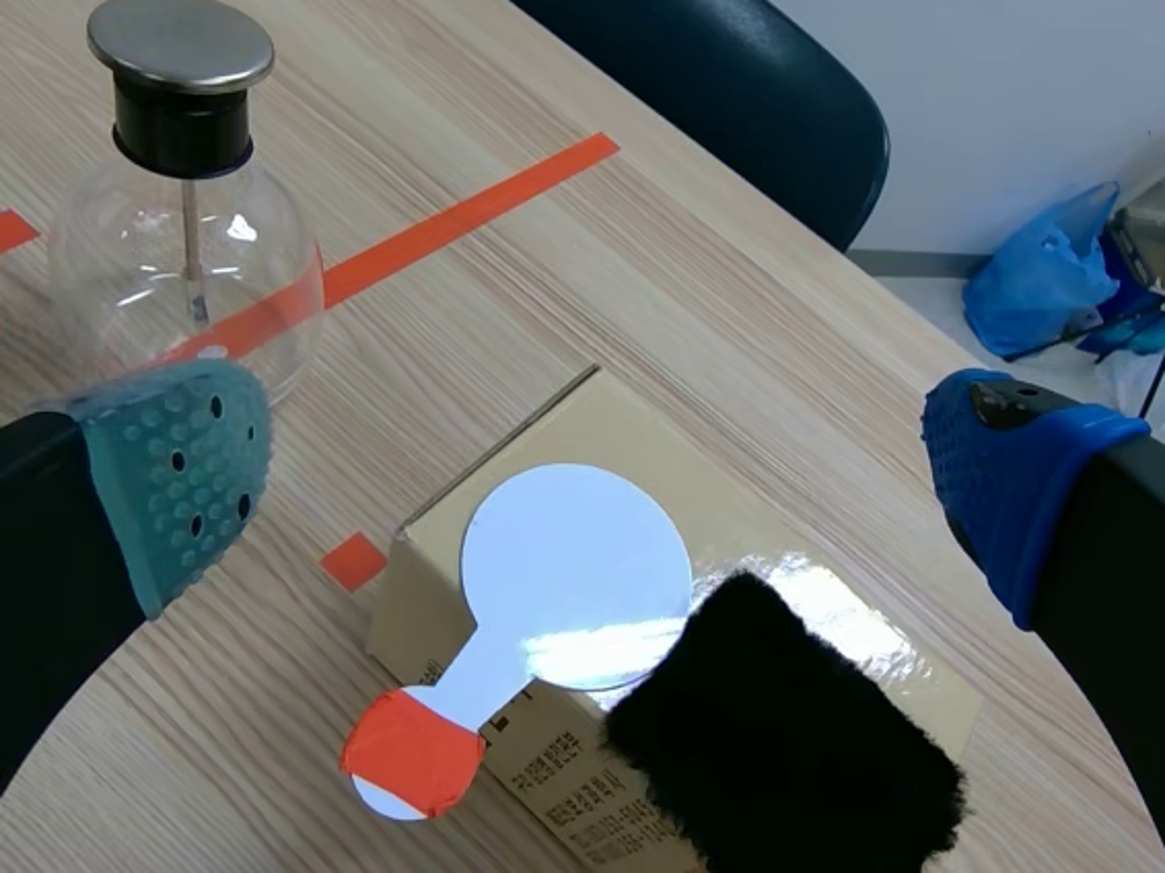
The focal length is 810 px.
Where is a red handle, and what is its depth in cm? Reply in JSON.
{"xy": [416, 750], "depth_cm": 19.2}
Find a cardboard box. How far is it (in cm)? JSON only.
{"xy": [515, 729], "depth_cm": 24.9}
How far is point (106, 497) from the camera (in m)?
0.085
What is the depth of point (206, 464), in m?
0.098
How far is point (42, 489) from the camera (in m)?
0.078
